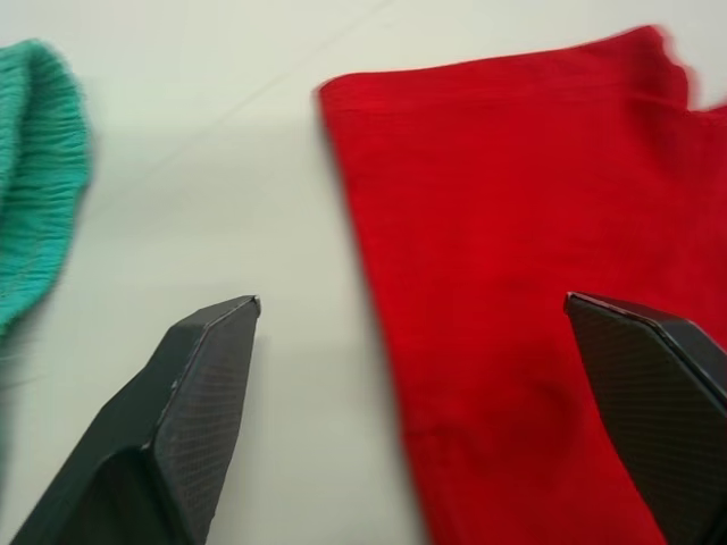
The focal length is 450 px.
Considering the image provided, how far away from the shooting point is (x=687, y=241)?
0.125 metres

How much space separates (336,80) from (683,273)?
12.1 centimetres

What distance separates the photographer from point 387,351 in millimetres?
110

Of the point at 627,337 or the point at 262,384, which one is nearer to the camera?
the point at 627,337

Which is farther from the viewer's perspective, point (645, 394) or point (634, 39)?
point (634, 39)

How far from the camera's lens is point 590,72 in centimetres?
15.5

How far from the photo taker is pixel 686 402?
63 mm

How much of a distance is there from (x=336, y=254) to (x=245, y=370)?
4.5 cm

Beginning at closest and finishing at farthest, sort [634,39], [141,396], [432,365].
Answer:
[141,396]
[432,365]
[634,39]

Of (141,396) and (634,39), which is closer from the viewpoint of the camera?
(141,396)

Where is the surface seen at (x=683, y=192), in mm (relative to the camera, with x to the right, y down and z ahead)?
(97, -24, 133)

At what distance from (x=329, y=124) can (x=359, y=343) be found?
7.4 cm

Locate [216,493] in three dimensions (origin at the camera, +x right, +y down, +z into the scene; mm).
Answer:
(-24, 36, 72)

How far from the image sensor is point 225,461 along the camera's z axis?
2.99 inches

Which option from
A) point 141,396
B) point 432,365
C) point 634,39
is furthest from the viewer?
point 634,39

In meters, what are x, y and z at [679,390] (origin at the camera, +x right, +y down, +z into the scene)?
(0.046, 0.017, 0.064)

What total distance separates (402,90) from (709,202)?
100 millimetres

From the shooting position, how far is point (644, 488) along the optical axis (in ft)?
0.234

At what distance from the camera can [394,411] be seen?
10.4 centimetres

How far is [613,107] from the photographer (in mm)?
149

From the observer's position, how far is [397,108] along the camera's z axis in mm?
144

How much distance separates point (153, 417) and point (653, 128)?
0.536 ft

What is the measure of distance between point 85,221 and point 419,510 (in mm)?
119
